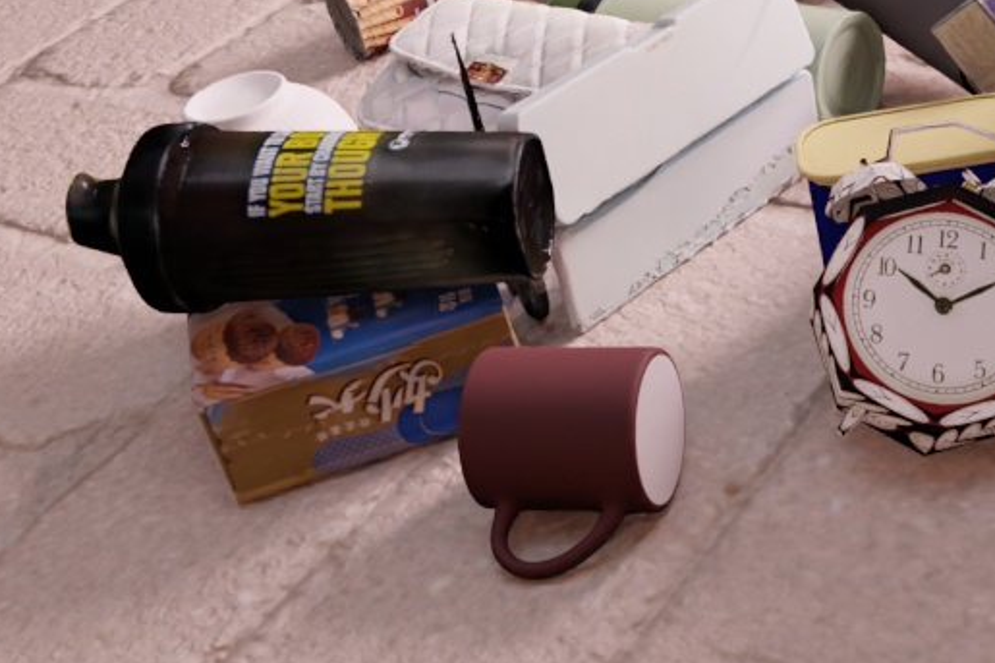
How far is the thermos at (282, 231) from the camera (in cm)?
86.0
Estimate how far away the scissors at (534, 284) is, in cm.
93.7
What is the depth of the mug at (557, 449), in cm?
79.1
